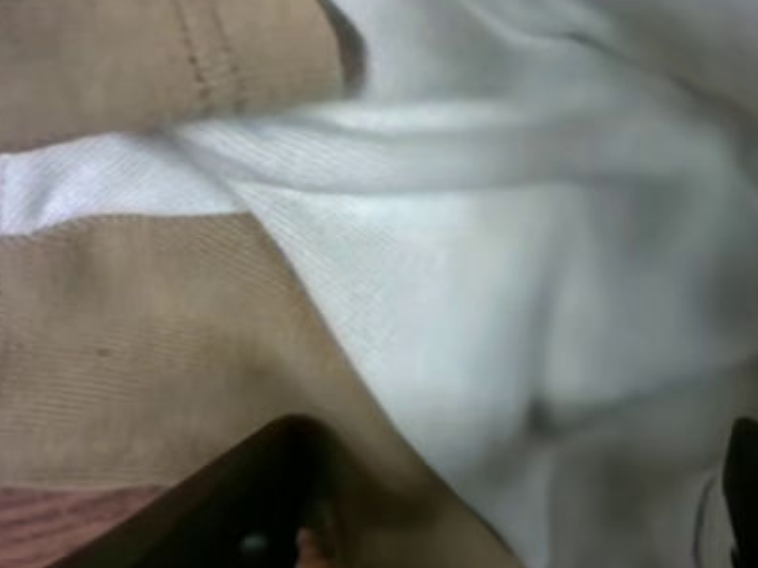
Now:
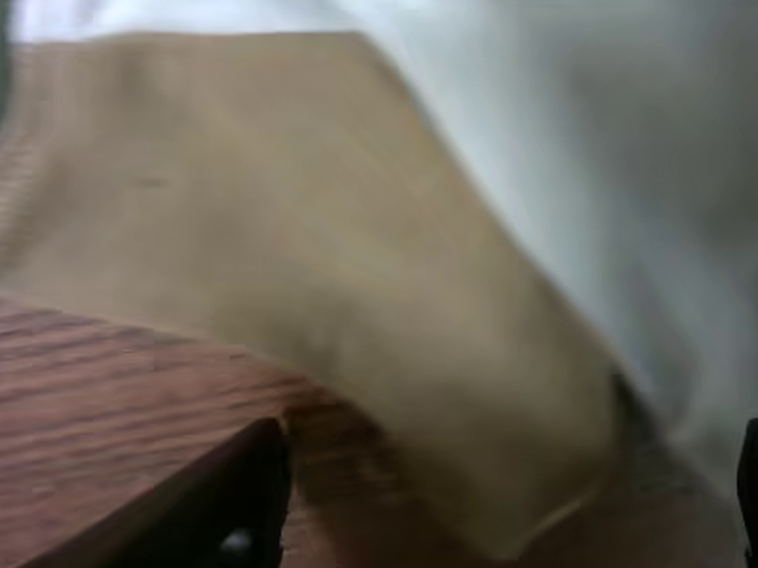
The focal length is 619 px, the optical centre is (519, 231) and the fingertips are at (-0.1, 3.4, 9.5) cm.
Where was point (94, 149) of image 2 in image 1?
[44, 326]
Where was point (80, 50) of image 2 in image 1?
[32, 239]
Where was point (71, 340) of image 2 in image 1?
[26, 516]
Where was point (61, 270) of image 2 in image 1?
[10, 446]
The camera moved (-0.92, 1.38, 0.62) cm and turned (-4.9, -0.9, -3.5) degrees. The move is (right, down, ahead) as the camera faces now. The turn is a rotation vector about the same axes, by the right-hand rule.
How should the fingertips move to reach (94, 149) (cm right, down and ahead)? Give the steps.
Same point in image 1: (44, 326)
Lens distortion: small
Without the rotation = (44, 326) rotated by (4.9, 0.9, 3.5) degrees = (59, 243)
Shift in y = 243 − 149 = 94 px
Pixels from centre = 243 − 231 = 12 px
Depth = (focal length × move down − pixels from centre × move ahead) ÷ shift = (619 × 1.38 − 12 × 0.62) ÷ 94 = (854.22 − 7.44) ÷ 94 = 846.78 ÷ 94 = 9.0 cm
Right of the camera = (x − centre x) × depth ÷ focal length = (94 − 519) × 9.0 ÷ 619 = -6.2 cm
Down from the camera = (y − centre y) × depth ÷ focal length = (149 − 231) × 9.0 ÷ 619 = -1.2 cm
From the fingertips = (right, down, depth) − fingertips = (-6.2, -1.2, 9.0) − (-0.1, 3.4, 9.5) = (-6.1, -4.6, -0.5) cm
Between the fingers? no
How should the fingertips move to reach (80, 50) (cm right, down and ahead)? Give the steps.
Same point in image 1: (32, 239)
Lens distortion: small
Without the rotation = (32, 239) rotated by (4.9, 0.9, 3.5) degrees = (47, 157)
Shift in y = 157 − 50 = 107 px
Pixels from centre = 157 − 231 = -74 px
Depth = (focal length × move down − pixels from centre × move ahead) ÷ shift = (619 × 1.38 − (-74) × 0.62) ÷ 107 = (854.22 − (-45.88)) ÷ 107 = 900.1 ÷ 107 = 8.4 cm
Right of the camera = (x − centre x) × depth ÷ focal length = (80 − 519) × 8.4 ÷ 619 = -6.0 cm
Down from the camera = (y − centre y) × depth ÷ focal length = (50 − 231) × 8.4 ÷ 619 = -2.5 cm
From the fingertips = (right, down, depth) − fingertips = (-6.0, -2.5, 8.4) − (-0.1, 3.4, 9.5) = (-5.9, -5.9, -1.1) cm
Between the fingers? no
